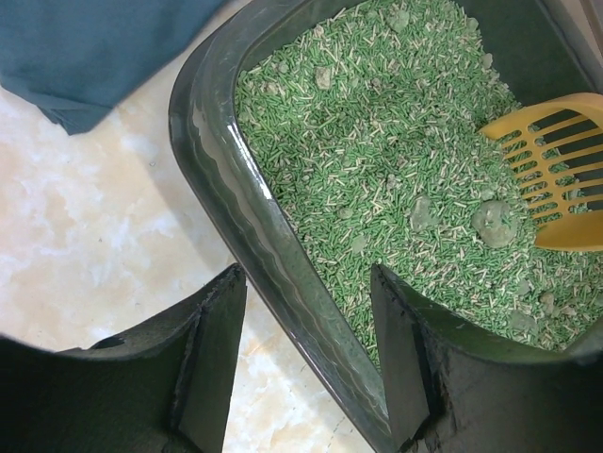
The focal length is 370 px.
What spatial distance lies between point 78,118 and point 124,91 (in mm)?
35

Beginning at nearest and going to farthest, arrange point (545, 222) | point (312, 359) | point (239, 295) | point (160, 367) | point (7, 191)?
point (160, 367), point (239, 295), point (312, 359), point (7, 191), point (545, 222)

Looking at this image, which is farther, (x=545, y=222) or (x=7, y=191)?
(x=545, y=222)

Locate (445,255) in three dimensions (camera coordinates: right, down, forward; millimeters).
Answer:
(100, 20, 265)

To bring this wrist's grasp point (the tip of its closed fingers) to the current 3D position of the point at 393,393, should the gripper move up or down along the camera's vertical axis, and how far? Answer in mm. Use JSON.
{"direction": "down", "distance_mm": 30}

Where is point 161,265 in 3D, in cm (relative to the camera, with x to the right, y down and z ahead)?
(-10.3, 2.7, 26.0)

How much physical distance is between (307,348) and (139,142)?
181mm

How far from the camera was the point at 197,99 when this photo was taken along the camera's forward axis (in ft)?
0.53

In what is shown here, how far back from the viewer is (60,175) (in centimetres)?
25.0

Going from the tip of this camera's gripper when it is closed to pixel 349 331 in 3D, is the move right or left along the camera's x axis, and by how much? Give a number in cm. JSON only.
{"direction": "right", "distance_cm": 2.1}

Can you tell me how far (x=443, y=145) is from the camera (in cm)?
27.3

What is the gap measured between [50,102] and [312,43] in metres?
0.17

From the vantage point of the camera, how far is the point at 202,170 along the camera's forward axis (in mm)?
199

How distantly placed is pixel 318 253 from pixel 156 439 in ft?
0.58

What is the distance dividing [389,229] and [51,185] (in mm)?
235

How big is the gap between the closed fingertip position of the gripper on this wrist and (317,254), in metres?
0.09

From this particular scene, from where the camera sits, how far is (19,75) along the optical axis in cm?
21.7

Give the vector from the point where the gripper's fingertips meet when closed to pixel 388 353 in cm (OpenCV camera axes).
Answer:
(2.5, 2.1, -3.4)

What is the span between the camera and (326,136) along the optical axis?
0.826 ft

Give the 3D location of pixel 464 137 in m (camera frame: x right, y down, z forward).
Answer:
(0.120, -0.068, 0.278)

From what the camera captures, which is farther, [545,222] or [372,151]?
[545,222]

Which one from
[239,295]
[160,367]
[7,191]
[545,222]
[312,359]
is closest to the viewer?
[160,367]

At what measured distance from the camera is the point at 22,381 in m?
0.04

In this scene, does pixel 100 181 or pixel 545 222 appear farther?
pixel 545 222

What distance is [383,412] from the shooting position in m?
0.20

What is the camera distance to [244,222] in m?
0.19

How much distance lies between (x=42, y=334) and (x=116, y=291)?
55 mm
